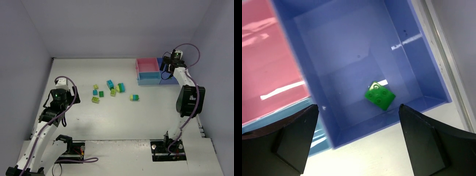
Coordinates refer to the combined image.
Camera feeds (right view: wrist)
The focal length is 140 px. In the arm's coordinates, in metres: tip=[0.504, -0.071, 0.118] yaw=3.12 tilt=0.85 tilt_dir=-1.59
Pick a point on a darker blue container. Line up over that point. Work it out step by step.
Darker blue container: pixel (351, 47)
Going straight down, the gripper lands at: (359, 99)
Error right in the image ≈ -0.012 m
Error up in the image ≈ 0.091 m
Image right, in the arm's axes = (cos(yaw), sin(yaw)) = (cos(3.12), sin(3.12)) = (-1.000, 0.022)
Image up, in the arm's axes = (-sin(yaw), cos(yaw)) = (-0.022, -1.000)
Move = error right × image right + error up × image up = -0.012 × (-1.000, 0.022) + 0.091 × (-0.022, -1.000) = (0.010, -0.091) m
New position = tip + move = (0.504, -0.071) + (0.010, -0.091) = (0.514, -0.162) m
Length of the move = √(0.010² + (-0.091)²) = 0.092 m
Lined up already (within 0.02 m)? 0.092 ≥ 0.02, so no
